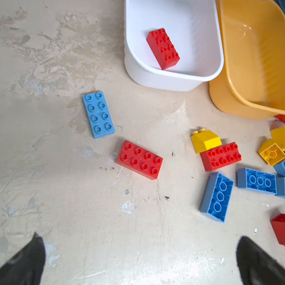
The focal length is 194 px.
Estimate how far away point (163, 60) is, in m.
0.340
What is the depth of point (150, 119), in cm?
32.4
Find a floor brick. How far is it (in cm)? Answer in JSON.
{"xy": [138, 159], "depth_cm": 28.1}
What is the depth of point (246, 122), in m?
0.384
